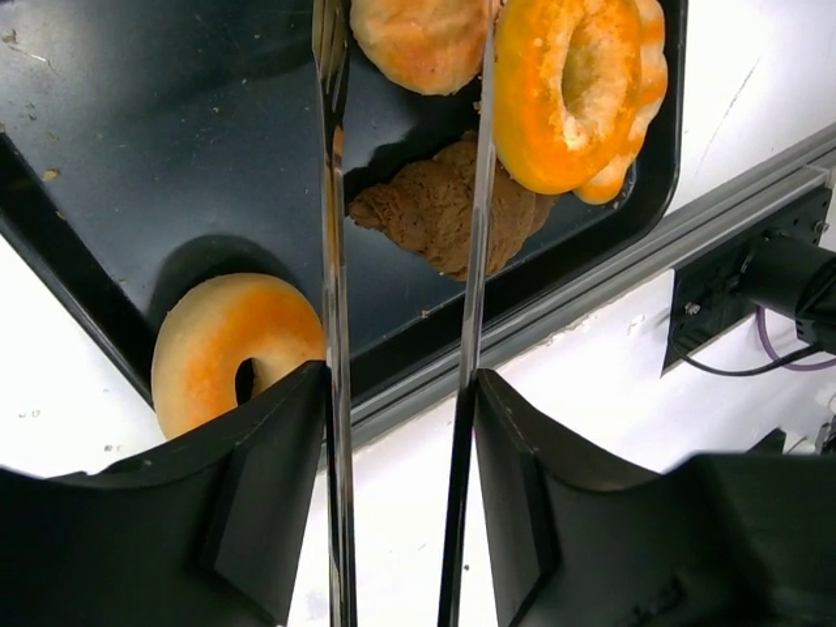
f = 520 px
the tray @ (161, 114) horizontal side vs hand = Left
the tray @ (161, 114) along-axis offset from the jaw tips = 11.2 cm
